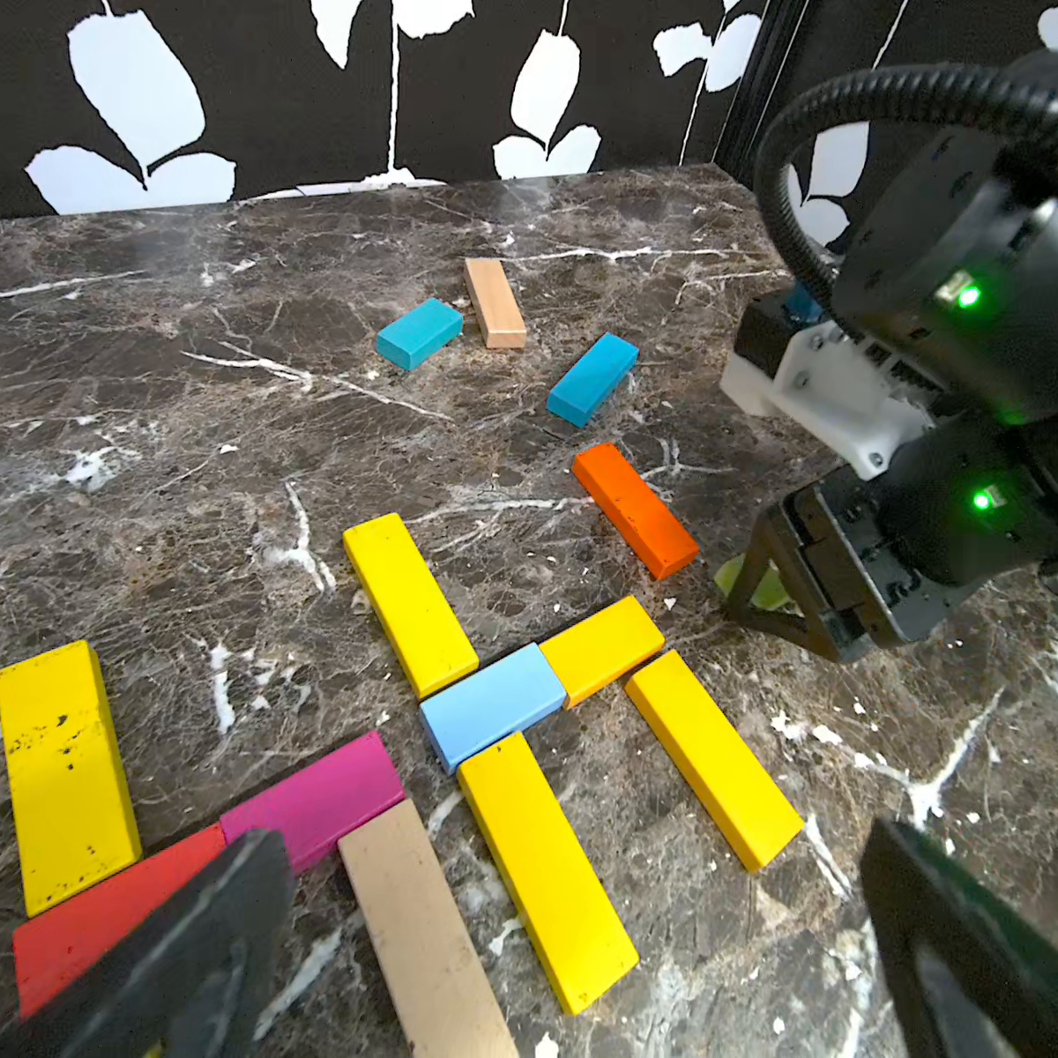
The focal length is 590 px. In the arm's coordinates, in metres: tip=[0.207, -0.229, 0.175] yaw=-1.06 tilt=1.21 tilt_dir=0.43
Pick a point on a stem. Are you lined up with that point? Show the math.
Stem: at (314, 796)
Going straight down, the gripper lands at: (476, 974)
Offset right in the image ≈ -0.066 m
Offset up in the image ≈ 0.050 m
Image right, in the arm's axes = (cos(yaw), sin(yaw)) = (cos(-1.06), sin(-1.06)) = (0.489, -0.872)
Image up, in the arm's axes = (-sin(yaw), cos(yaw)) = (0.872, 0.489)
Move = offset right × image right + offset up × image up = -0.066 × (0.489, -0.872) + 0.050 × (0.872, 0.489) = (0.011, 0.082) m
Goal = tip + move = (0.207, -0.229) + (0.011, 0.082) = (0.218, -0.147) m
Distance to move = √(0.011² + 0.082²) = 0.083 m
Lined up (within 0.02 m)? 0.083 ≥ 0.02, so no
